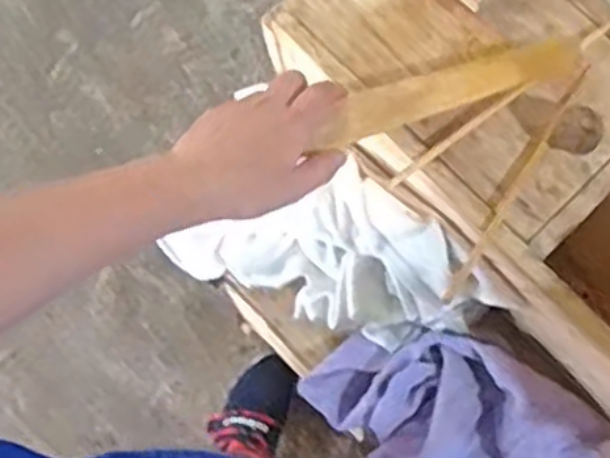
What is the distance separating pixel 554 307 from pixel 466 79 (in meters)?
0.172

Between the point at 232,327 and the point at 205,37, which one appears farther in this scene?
the point at 205,37

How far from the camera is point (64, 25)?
147.3cm

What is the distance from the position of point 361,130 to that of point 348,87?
5.4 cm

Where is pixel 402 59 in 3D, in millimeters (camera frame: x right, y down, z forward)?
(72, -125, 644)

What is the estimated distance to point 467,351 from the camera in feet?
2.409

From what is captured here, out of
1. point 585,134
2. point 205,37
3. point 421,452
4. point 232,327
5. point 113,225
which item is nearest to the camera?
point 113,225

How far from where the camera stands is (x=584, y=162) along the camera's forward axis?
61.3 cm

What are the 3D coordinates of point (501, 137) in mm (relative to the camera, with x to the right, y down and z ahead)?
(142, -66, 622)

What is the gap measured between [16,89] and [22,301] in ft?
3.556

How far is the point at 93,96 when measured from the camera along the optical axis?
1.470 m

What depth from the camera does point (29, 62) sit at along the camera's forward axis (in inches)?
58.02

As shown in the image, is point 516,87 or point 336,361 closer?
point 516,87

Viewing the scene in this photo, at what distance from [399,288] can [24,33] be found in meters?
0.989

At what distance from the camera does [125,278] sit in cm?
140.5

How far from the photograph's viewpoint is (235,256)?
0.776 metres

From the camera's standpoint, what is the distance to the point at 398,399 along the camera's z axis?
0.738 metres

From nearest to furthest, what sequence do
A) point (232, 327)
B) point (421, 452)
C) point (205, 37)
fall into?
1. point (421, 452)
2. point (232, 327)
3. point (205, 37)

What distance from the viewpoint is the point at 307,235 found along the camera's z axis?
76.4 cm

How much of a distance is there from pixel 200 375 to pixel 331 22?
0.816m

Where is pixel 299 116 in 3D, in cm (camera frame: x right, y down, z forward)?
(-0.3, -7.2, 56.2)

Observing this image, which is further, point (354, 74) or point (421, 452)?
point (421, 452)

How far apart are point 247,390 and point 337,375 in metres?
0.587
